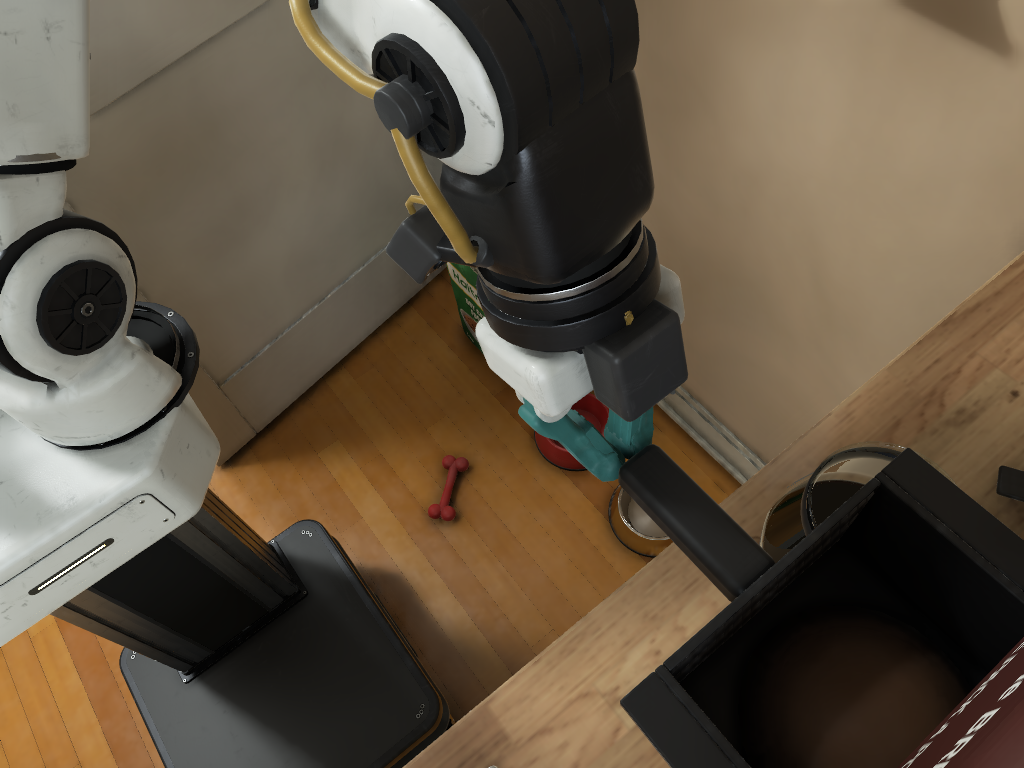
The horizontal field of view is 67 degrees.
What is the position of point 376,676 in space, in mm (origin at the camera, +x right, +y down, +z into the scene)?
(-220, 475, 1259)

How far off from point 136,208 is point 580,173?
3.995 ft

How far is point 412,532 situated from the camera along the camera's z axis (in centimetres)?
164.4

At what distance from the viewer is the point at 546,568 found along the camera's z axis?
1575mm

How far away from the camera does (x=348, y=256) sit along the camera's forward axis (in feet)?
5.589

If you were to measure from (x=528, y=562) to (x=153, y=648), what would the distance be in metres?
0.711

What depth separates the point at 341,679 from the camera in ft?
4.139

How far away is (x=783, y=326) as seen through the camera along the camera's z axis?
4.003ft

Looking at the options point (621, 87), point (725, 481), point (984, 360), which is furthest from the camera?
point (725, 481)

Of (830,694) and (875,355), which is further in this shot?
(875,355)

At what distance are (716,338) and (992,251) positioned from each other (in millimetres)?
601

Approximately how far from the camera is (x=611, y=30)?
21.7 centimetres

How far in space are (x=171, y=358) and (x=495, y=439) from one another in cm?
119.4

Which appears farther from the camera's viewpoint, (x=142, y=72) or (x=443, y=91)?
(x=142, y=72)

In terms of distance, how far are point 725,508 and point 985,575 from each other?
366 millimetres

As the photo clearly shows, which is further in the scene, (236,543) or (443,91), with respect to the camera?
(236,543)

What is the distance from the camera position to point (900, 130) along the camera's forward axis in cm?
83.6

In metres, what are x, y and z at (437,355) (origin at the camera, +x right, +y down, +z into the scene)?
(-0.180, -0.069, 1.874)

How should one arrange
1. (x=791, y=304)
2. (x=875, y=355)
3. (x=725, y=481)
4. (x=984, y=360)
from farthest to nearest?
(x=725, y=481) > (x=791, y=304) > (x=875, y=355) > (x=984, y=360)

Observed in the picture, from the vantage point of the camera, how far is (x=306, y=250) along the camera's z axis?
1.597 meters

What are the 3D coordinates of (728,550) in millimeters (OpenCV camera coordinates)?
(91, 70, 326)

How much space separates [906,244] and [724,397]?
24.78 inches

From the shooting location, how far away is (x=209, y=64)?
3.981 ft
